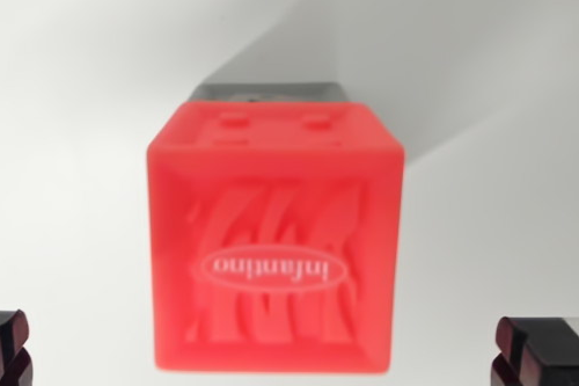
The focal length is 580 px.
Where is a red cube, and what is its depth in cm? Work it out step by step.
Location: (277, 195)
Edges: (152, 234), (396, 234)
Size in the image = 396 - 152 = 244 px
Actual size ≈ 5.3 cm
Depth = focal length · actual size / size in the image = 580 · 5.3 / 244 = 12.6 cm
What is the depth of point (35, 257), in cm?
24.8
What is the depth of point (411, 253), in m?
0.246
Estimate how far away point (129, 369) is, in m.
0.264
